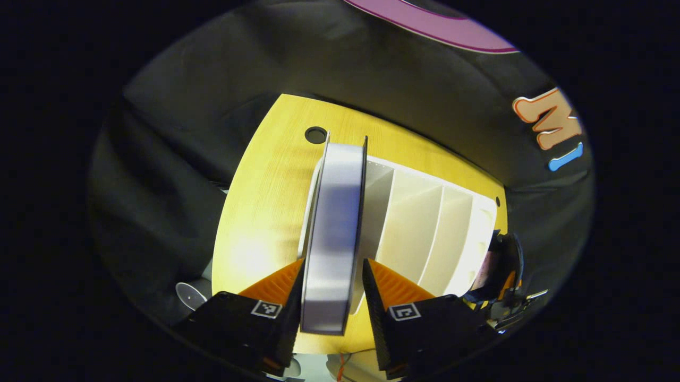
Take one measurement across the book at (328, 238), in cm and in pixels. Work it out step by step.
Actual size ≈ 3.6 cm
Edge pixels: (309, 236), (357, 241)
Size in the image = √((357 − 309)² + (241 − 236)²) = 48 px
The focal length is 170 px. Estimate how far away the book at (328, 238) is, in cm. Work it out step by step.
Distance from the camera = focal length × actual size ÷ size in the image = 170 × 3.6 ÷ 48 = 12.8 cm
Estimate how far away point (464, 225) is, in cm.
23.1
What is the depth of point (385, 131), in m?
0.427
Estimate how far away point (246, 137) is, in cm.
42.8
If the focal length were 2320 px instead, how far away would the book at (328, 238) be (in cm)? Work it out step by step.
Distance from the camera = focal length × actual size ÷ size in the image = 2320 × 3.6 ÷ 48 = 174.0 cm
